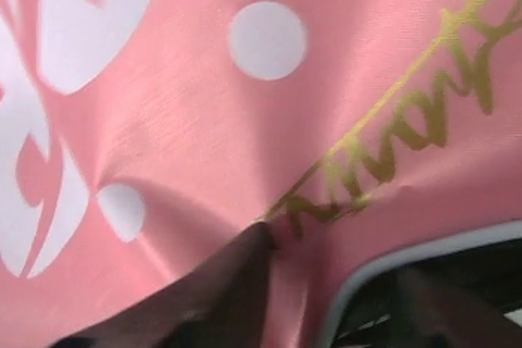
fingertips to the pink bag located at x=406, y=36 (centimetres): 5.5
